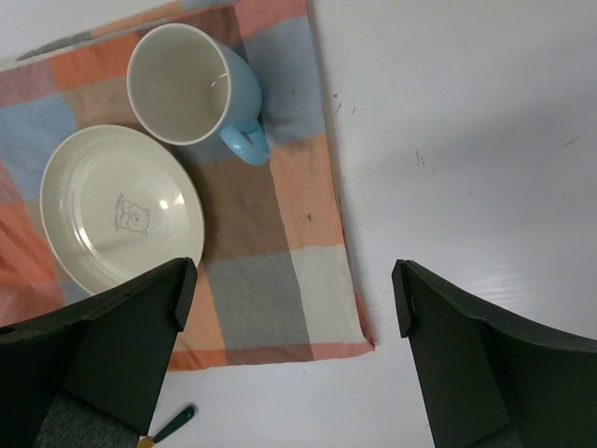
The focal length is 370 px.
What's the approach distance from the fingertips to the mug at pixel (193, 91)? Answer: Roughly 21.9 centimetres.
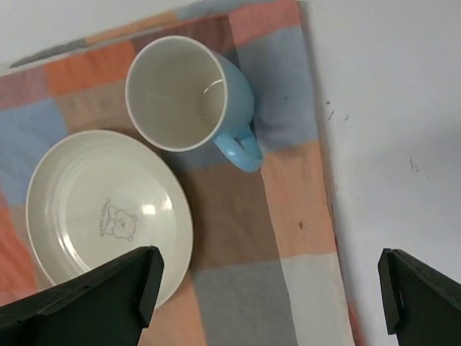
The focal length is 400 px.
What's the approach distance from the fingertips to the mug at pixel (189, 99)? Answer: Roughly 23.0 centimetres.
